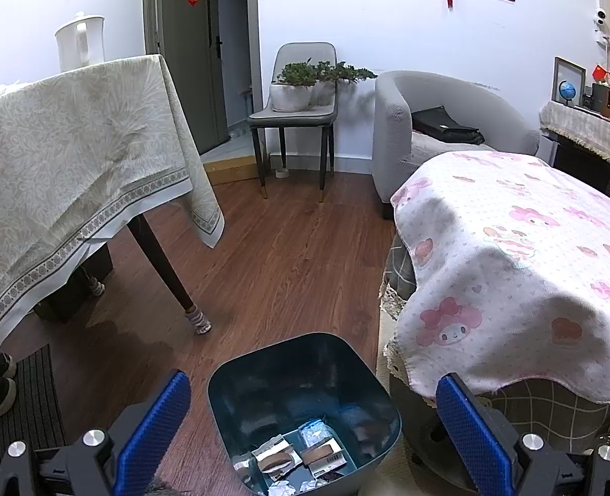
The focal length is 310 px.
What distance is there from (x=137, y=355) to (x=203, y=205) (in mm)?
492

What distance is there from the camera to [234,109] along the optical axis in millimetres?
2914

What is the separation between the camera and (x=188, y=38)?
1987mm

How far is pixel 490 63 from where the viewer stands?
1.30m

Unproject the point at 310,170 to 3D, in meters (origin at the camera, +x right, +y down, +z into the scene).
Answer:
(0.031, -0.493, 1.934)

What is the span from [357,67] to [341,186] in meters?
0.71

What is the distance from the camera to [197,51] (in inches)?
84.57

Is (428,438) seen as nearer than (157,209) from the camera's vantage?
Yes

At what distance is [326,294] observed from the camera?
95.5cm

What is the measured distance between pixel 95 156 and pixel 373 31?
162.8cm

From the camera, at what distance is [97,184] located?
15.59 inches

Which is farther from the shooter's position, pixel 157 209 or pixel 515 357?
pixel 157 209

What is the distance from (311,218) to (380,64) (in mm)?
996

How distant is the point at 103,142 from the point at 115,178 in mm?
69

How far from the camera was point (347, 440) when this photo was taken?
1.761 ft

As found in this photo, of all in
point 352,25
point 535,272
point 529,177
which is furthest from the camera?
point 352,25

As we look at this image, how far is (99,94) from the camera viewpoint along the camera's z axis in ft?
1.17

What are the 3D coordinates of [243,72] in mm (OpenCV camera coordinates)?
(-648, -1869, 2875)

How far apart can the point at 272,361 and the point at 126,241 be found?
1216 millimetres

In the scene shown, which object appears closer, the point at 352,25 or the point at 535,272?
the point at 535,272

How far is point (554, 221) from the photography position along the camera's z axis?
0.27m

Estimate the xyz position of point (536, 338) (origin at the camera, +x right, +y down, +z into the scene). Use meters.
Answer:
(0.195, 0.069, 0.199)

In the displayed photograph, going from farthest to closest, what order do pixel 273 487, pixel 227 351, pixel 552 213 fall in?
1. pixel 227 351
2. pixel 273 487
3. pixel 552 213
